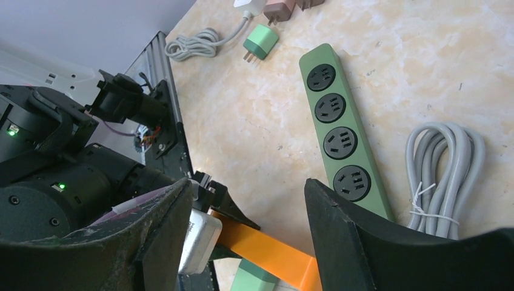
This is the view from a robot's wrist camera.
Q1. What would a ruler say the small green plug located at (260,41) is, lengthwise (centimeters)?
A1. 6.3 cm

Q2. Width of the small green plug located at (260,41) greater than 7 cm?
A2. No

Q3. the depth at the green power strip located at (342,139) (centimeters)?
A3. 27.3 cm

